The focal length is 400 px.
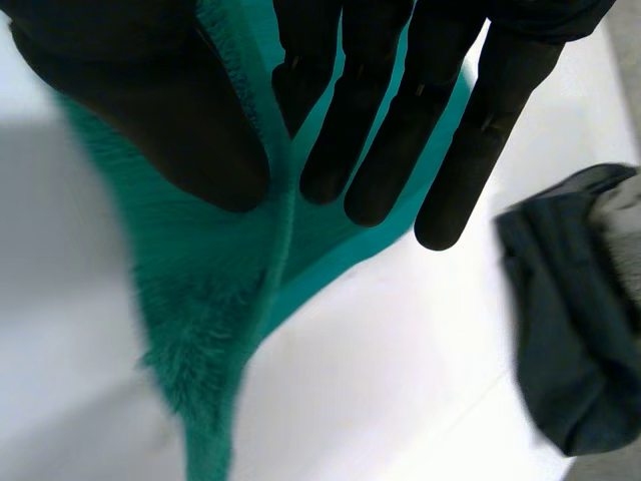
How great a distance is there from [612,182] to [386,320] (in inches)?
11.85

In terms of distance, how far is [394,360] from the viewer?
0.839 feet

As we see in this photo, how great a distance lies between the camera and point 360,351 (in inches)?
9.45

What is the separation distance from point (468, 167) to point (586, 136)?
47.8 cm

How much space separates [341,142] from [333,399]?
0.513ft

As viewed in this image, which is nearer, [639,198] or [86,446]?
[86,446]

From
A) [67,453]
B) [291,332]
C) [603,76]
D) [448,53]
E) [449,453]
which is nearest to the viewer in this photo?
[448,53]

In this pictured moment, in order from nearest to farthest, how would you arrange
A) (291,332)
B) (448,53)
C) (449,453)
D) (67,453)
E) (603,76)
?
(448,53) → (67,453) → (291,332) → (449,453) → (603,76)

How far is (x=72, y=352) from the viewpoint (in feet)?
0.52

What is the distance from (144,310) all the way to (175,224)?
0.131ft

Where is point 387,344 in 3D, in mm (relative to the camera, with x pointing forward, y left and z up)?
(254, -45, -69)

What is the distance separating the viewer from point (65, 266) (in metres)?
0.16

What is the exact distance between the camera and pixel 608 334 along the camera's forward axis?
0.29m

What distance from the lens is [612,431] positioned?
0.30m

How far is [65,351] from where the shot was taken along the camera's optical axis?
0.511 ft

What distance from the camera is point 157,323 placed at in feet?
0.57

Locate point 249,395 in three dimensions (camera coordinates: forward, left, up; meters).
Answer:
(0.197, 0.034, -0.079)

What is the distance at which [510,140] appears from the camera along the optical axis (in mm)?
370

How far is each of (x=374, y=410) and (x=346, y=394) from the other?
0.085ft

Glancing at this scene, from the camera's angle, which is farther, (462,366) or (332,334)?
(462,366)

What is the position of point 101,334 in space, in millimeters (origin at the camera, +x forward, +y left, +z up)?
(164, 90, -40)

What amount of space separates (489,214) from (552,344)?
113 mm

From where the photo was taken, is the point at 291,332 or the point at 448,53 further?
the point at 291,332
